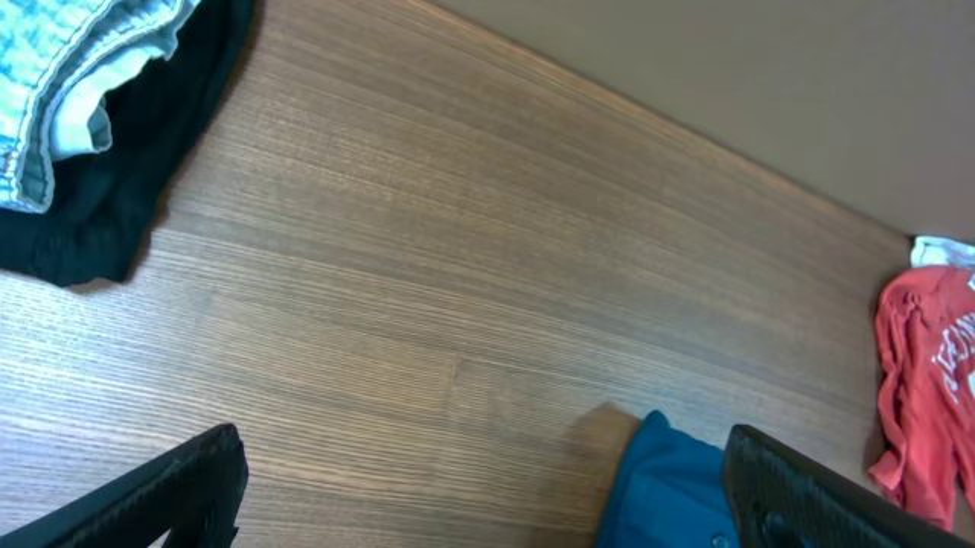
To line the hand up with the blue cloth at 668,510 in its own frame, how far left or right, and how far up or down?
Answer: 131 millimetres right / 238 millimetres down.
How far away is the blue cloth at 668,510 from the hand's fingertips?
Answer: 323 millimetres.
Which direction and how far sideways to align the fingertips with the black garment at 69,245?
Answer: 226 millimetres left.
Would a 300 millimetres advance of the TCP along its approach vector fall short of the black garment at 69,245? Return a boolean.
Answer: False
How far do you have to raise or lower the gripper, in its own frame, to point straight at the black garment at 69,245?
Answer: 30 millimetres down.
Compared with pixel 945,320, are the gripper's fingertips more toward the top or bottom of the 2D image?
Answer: Bottom.
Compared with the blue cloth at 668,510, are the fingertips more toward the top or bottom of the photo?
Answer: Top.
